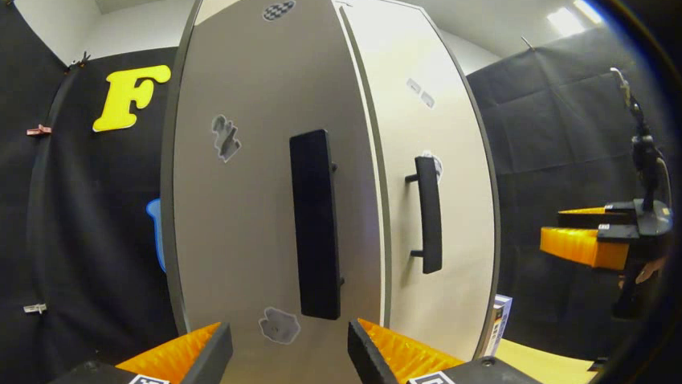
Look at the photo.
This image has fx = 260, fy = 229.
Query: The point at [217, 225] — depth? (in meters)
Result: That's 0.275 meters.
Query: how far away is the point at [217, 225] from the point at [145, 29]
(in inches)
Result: My estimate is 56.0 inches.
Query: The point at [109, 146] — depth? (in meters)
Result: 0.652 meters or so.
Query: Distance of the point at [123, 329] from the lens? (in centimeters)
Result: 56.6 centimeters, roughly.
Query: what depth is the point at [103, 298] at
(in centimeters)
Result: Roughly 55.2 centimeters from the viewpoint.
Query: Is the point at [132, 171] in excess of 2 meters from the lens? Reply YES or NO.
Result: NO
